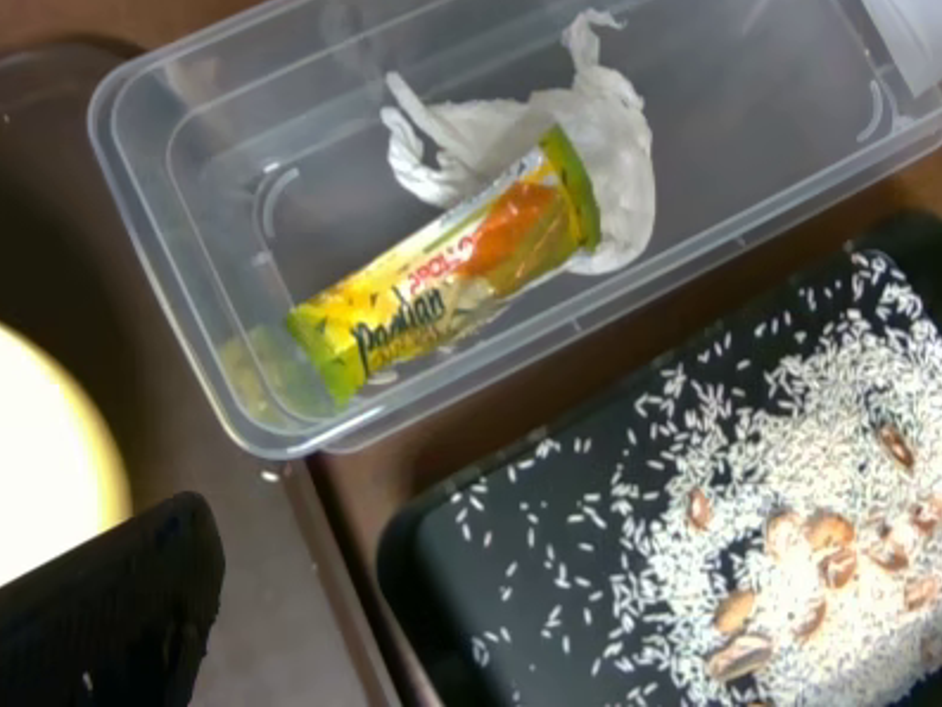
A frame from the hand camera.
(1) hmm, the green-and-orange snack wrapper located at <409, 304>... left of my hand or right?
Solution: left
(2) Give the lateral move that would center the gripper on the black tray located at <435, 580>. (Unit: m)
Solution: left by 0.062 m
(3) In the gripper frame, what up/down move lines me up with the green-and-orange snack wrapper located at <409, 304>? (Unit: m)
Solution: down by 0.067 m
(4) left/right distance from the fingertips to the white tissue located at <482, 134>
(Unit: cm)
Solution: left by 4.3 cm
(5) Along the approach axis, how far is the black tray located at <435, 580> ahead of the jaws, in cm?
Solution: 16.3 cm
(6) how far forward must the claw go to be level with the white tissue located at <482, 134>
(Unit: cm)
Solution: 24.1 cm
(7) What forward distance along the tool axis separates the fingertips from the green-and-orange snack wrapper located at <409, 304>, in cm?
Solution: 20.4 cm
